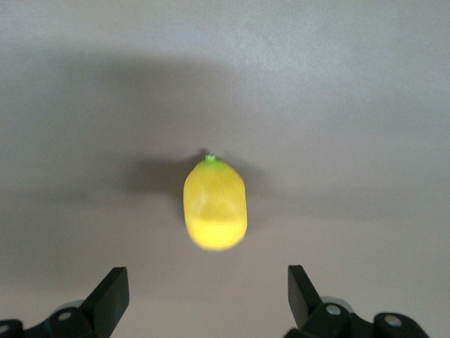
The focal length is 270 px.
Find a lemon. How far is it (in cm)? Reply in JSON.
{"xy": [214, 204], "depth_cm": 22.4}
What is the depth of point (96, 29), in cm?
22.5
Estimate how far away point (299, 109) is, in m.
0.254
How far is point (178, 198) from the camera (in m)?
0.283
